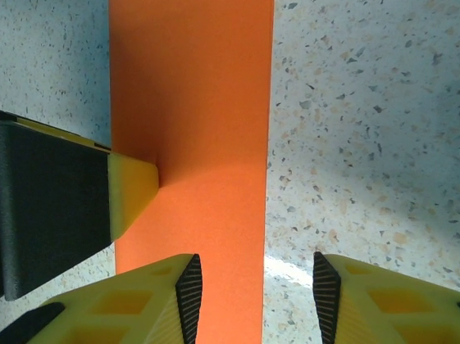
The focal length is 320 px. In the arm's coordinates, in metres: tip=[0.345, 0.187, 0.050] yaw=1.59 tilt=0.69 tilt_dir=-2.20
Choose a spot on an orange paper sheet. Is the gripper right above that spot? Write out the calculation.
Orange paper sheet: pixel (190, 36)
Spot straight below the gripper: (315, 231)
Offset right in the picture ~ -0.062 m
Offset up in the picture ~ 0.085 m
Picture right, in the arm's axes = (cos(yaw), sin(yaw)) = (cos(1.59), sin(1.59)) = (-0.019, 1.000)
Picture up, in the arm's axes = (-sin(yaw), cos(yaw)) = (-1.000, -0.019)
Move = offset right * picture right + offset up * picture up = -0.062 * (-0.019, 1.000) + 0.085 * (-1.000, -0.019) = (-0.084, -0.064) m
Target = tip + move = (0.345, 0.187) + (-0.084, -0.064) = (0.261, 0.123) m
Distance to move = sqrt((-0.084)**2 + (-0.064)**2) = 0.106 m
Lined up (within 0.02 m)? 0.106 >= 0.02, so no
